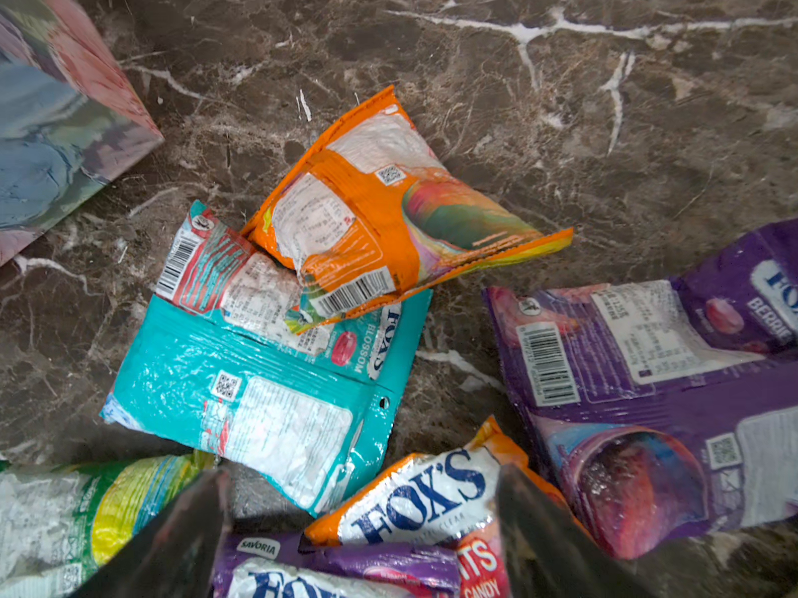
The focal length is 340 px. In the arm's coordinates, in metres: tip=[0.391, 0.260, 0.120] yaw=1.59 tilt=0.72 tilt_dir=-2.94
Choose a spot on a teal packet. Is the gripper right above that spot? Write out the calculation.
Teal packet: at (264, 395)
Spot straight below the gripper: (387, 435)
Error right in the picture ~ -0.062 m
Error up in the picture ~ 0.020 m
Picture right, in the arm's axes = (cos(yaw), sin(yaw)) = (cos(1.59), sin(1.59)) = (-0.019, 1.000)
Picture up, in the arm's axes = (-sin(yaw), cos(yaw)) = (-1.000, -0.019)
Move = error right * picture right + error up * picture up = -0.062 * (-0.019, 1.000) + 0.020 * (-1.000, -0.019) = (-0.019, -0.062) m
Goal = tip + move = (0.391, 0.260) + (-0.019, -0.062) = (0.372, 0.198) m
Length of the move = sqrt((-0.019)**2 + (-0.062)**2) = 0.065 m
Lined up (within 0.02 m)? 0.065 >= 0.02, so no
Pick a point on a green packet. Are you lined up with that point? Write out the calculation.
Green packet: at (22, 527)
Spot straight below the gripper: (387, 435)
Error right in the picture ~ -0.188 m
Error up in the picture ~ -0.043 m
Picture right, in the arm's axes = (cos(yaw), sin(yaw)) = (cos(1.59), sin(1.59)) = (-0.019, 1.000)
Picture up, in the arm's axes = (-sin(yaw), cos(yaw)) = (-1.000, -0.019)
Move = error right * picture right + error up * picture up = -0.188 * (-0.019, 1.000) + (-0.043) * (-1.000, -0.019) = (0.047, -0.187) m
Goal = tip + move = (0.391, 0.260) + (0.047, -0.187) = (0.438, 0.073) m
Length of the move = sqrt(0.047**2 + (-0.187)**2) = 0.193 m
Lined up (within 0.02 m)? 0.193 >= 0.02, so no
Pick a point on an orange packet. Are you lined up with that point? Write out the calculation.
Orange packet: at (377, 226)
Spot straight below the gripper: (387, 435)
Error right in the picture ~ 0.003 m
Error up in the picture ~ 0.087 m
Picture right, in the arm's axes = (cos(yaw), sin(yaw)) = (cos(1.59), sin(1.59)) = (-0.019, 1.000)
Picture up, in the arm's axes = (-sin(yaw), cos(yaw)) = (-1.000, -0.019)
Move = error right * picture right + error up * picture up = 0.003 * (-0.019, 1.000) + 0.087 * (-1.000, -0.019) = (-0.087, 0.001) m
Goal = tip + move = (0.391, 0.260) + (-0.087, 0.001) = (0.304, 0.261) m
Length of the move = sqrt((-0.087)**2 + 0.001**2) = 0.087 m
Lined up (within 0.02 m)? 0.087 >= 0.02, so no
